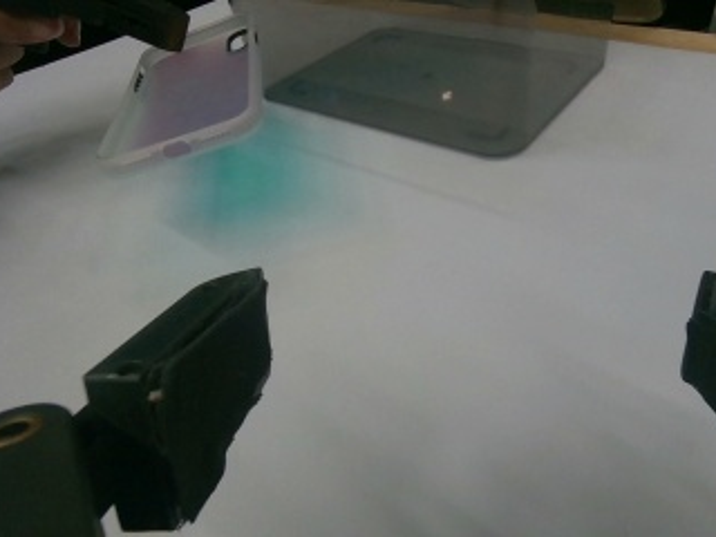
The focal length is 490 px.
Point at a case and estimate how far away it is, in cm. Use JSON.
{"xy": [193, 90], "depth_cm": 25.3}
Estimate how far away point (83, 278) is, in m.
0.245
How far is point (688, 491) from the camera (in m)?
0.147
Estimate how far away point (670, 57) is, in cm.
36.4
